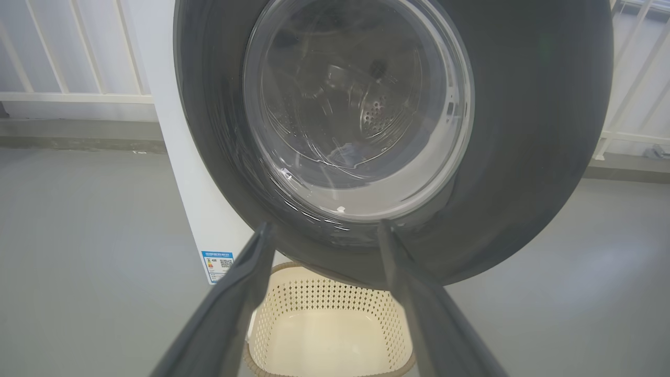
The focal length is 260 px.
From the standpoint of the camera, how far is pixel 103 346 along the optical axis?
1.502 ft

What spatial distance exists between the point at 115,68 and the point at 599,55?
52.71 inches

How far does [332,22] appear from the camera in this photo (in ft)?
1.105

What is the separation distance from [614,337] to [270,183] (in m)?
0.829

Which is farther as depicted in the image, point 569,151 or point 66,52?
point 66,52

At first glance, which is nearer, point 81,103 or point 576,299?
point 576,299

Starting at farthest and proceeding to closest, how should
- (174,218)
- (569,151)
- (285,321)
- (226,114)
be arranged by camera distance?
(174,218), (285,321), (226,114), (569,151)

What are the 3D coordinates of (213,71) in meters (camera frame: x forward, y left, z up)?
(0.328, 0.161, 0.148)

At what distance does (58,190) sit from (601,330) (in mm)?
1571

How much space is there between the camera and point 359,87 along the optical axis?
0.401 metres

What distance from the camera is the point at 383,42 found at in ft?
1.164

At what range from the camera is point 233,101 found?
358 mm

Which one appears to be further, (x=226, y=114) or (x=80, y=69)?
(x=80, y=69)

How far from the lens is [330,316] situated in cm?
55.9

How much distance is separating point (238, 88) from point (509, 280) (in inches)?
30.61

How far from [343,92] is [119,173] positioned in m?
0.917

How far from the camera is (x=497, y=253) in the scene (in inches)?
10.56

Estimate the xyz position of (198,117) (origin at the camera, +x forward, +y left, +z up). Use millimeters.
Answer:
(344, 189, 92)

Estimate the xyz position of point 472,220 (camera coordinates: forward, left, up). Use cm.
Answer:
(27.4, -14.7, -3.9)

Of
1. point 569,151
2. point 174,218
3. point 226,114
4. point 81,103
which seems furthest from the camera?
point 81,103

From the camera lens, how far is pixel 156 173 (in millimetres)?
892

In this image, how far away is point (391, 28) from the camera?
33.8 cm
